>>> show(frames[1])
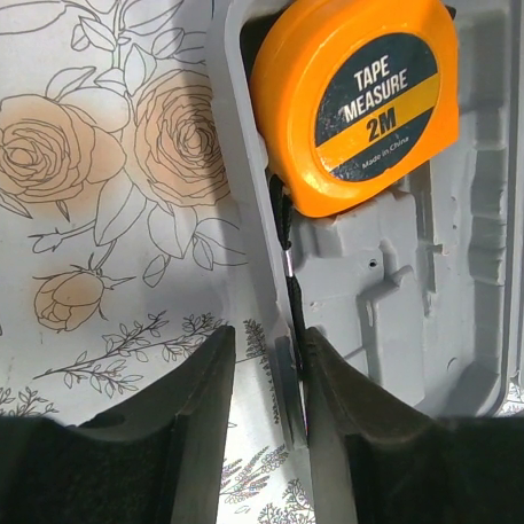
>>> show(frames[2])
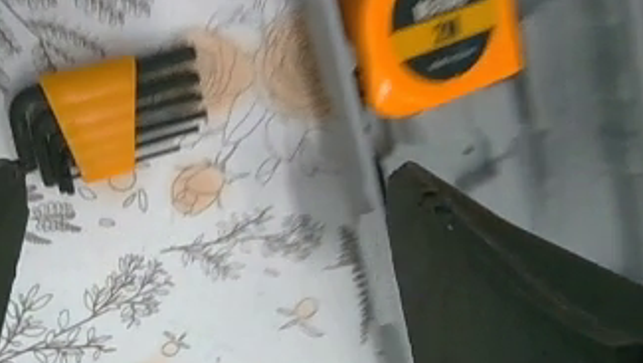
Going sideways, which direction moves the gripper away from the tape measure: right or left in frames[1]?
left
